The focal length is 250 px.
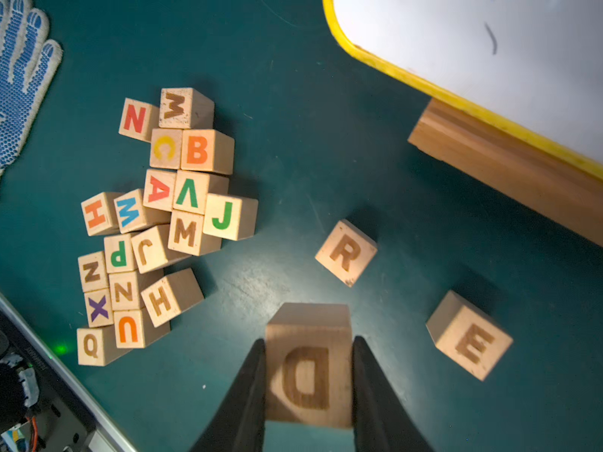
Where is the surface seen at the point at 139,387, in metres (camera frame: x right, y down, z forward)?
(-0.157, 0.145, 0.251)

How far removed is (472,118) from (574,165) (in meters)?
0.05

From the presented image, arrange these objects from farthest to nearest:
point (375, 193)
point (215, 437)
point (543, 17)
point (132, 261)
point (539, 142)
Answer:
point (132, 261) > point (375, 193) > point (539, 142) > point (543, 17) > point (215, 437)

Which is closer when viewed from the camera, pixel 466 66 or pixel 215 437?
pixel 215 437

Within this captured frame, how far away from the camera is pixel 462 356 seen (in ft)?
0.50

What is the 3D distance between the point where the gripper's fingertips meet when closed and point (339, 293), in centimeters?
10.6

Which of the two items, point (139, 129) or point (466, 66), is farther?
point (139, 129)

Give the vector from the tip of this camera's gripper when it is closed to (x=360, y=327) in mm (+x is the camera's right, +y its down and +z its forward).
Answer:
(40, 24, 99)

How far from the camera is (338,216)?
0.20 meters

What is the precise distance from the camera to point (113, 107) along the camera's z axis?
25.4 cm

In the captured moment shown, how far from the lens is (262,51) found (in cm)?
21.1

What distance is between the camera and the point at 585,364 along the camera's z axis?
0.529ft

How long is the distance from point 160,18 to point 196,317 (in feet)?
0.87

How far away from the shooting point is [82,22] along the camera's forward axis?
0.26 m

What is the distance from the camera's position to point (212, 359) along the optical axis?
22.9 centimetres

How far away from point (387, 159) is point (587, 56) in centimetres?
10.4

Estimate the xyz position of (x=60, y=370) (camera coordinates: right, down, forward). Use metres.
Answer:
(-0.258, 0.144, 0.277)

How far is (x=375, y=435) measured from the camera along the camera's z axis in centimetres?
6.6

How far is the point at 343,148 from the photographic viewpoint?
0.20 m

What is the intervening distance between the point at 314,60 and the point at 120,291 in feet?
0.79

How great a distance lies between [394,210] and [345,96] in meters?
0.09

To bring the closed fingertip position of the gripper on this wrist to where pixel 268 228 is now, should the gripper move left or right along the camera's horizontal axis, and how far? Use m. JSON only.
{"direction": "left", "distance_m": 0.032}

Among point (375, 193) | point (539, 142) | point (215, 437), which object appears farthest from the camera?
point (375, 193)

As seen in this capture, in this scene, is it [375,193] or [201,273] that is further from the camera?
[201,273]

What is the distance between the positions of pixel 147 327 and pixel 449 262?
0.24 meters

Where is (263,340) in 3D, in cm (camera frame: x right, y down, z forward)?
(-1.4, 3.8, 9.3)

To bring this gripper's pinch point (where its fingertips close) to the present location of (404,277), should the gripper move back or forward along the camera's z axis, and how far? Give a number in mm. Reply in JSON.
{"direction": "forward", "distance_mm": 91}
